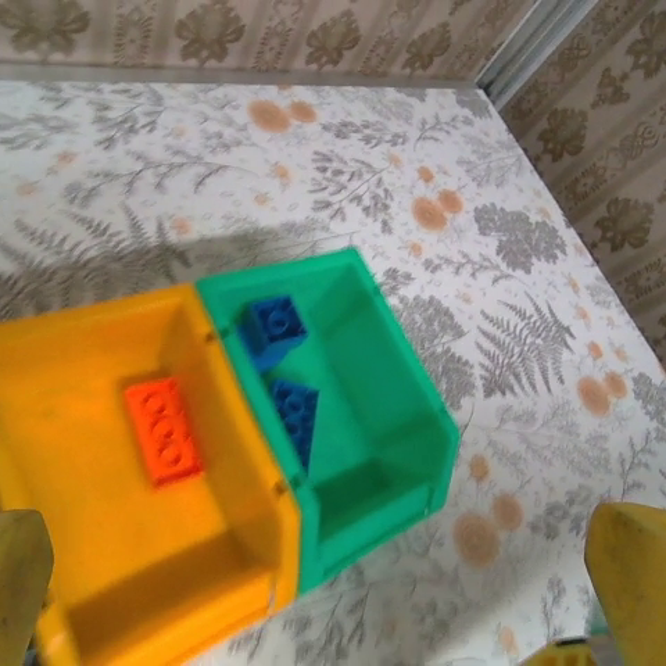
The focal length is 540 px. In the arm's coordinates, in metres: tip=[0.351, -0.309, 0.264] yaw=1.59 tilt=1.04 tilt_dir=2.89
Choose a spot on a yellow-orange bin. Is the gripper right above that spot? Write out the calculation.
Yellow-orange bin: pixel (165, 569)
Where the gripper would land: (126, 610)
Offset right in the picture ≈ 0.018 m
Offset up in the picture ≈ 0.022 m
Picture right, in the arm's axes = (cos(yaw), sin(yaw)) = (cos(1.59), sin(1.59)) = (-0.019, 1.000)
Picture up, in the arm's axes = (-sin(yaw), cos(yaw)) = (-1.000, -0.019)
Move = offset right × picture right + offset up × picture up = 0.018 × (-0.019, 1.000) + 0.022 × (-1.000, -0.019) = (-0.022, 0.018) m
Target = tip + move = (0.351, -0.309) + (-0.022, 0.018) = (0.329, -0.291) m
Length of the move = √((-0.022)² + 0.018²) = 0.028 m
Lined up (within 0.02 m)? 0.028 ≥ 0.02, so no
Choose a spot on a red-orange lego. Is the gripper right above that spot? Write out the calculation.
Red-orange lego: pixel (165, 437)
Where the gripper would land: (126, 610)
Offset right in the picture ≈ 0.008 m
Offset up in the picture ≈ 0.094 m
Picture right, in the arm's axes = (cos(yaw), sin(yaw)) = (cos(1.59), sin(1.59)) = (-0.019, 1.000)
Picture up, in the arm's axes = (-sin(yaw), cos(yaw)) = (-1.000, -0.019)
Move = offset right × picture right + offset up × picture up = 0.008 × (-0.019, 1.000) + 0.094 × (-1.000, -0.019) = (-0.094, 0.006) m
Target = tip + move = (0.351, -0.309) + (-0.094, 0.006) = (0.257, -0.303) m
Length of the move = √((-0.094)² + 0.006²) = 0.094 m
Lined up (within 0.02 m)? 0.094 ≥ 0.02, so no
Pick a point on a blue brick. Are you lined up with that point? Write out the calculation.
Blue brick: pixel (272, 329)
Where the gripper would land: (126, 610)
Offset right in the picture ≈ 0.058 m
Offset up in the picture ≈ 0.156 m
Picture right, in the arm's axes = (cos(yaw), sin(yaw)) = (cos(1.59), sin(1.59)) = (-0.019, 1.000)
Picture up, in the arm's axes = (-sin(yaw), cos(yaw)) = (-1.000, -0.019)
Move = offset right × picture right + offset up × picture up = 0.058 × (-0.019, 1.000) + 0.156 × (-1.000, -0.019) = (-0.157, 0.055) m
Target = tip + move = (0.351, -0.309) + (-0.157, 0.055) = (0.194, -0.254) m
Length of the move = √((-0.157)² + 0.055²) = 0.166 m
Lined up (within 0.02 m)? 0.166 ≥ 0.02, so no
